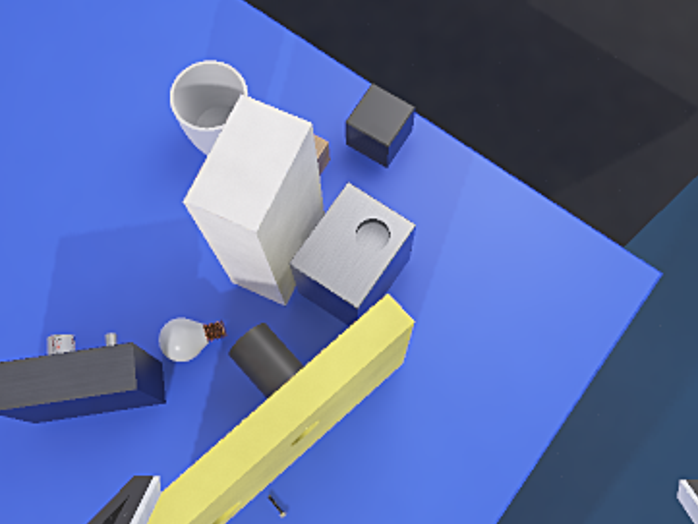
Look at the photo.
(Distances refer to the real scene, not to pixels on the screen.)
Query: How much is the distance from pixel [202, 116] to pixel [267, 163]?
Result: 20.9 cm
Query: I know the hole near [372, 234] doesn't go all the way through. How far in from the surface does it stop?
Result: 0.8 cm
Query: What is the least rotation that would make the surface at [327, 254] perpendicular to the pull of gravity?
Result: 0°
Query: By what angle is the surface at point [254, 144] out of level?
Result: 0°
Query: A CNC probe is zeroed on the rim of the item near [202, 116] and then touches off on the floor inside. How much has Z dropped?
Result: 5.3 cm
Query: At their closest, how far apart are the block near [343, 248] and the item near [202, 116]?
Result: 9.8 cm
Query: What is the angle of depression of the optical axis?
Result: 72°
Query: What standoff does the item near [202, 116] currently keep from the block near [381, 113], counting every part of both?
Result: 7.1 cm
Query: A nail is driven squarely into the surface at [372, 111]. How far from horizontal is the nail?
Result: 90°
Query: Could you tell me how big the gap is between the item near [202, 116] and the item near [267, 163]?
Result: 4.4 cm
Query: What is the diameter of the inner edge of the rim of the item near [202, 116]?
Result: 5.2 cm
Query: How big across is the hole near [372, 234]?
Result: 2.4 cm
